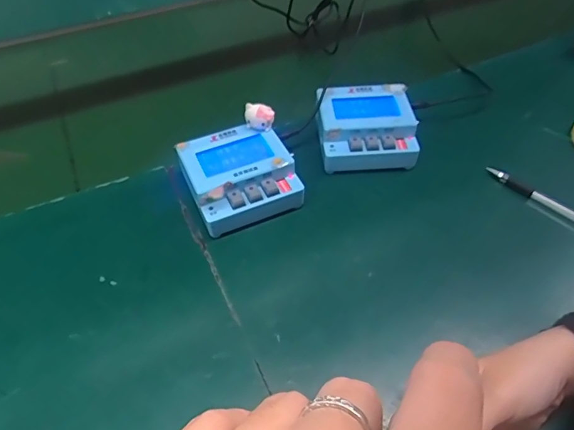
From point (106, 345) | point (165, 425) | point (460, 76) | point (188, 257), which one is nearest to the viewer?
point (165, 425)

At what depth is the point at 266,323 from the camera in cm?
36.6

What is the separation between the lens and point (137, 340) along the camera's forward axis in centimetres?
35.7

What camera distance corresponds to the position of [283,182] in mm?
432

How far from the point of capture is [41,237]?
42.3 centimetres

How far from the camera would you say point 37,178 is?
494 millimetres

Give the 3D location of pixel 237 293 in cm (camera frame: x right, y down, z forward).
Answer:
(-4.4, 6.9, 38.4)

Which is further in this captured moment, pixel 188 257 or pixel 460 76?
pixel 460 76

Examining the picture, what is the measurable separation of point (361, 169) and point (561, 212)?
0.673 feet

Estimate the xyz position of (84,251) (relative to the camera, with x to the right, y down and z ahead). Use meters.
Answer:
(-0.193, 0.035, 0.412)

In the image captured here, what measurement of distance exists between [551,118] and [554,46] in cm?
10.6

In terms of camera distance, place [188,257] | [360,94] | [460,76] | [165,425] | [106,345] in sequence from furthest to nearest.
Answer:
[460,76] → [360,94] → [188,257] → [106,345] → [165,425]

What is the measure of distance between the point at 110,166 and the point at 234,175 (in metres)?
0.196

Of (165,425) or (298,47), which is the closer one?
(165,425)

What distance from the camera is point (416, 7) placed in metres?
0.825

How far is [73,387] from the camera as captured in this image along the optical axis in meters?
0.331

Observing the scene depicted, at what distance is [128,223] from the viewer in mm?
437

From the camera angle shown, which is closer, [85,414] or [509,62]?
[85,414]

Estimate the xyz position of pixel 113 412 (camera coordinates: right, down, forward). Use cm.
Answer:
(-12.9, 14.6, 32.1)

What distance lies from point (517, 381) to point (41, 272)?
39.6 centimetres

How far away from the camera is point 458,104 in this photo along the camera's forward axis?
52.4 cm

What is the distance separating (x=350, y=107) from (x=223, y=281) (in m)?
0.241

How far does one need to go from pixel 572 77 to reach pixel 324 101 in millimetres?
410
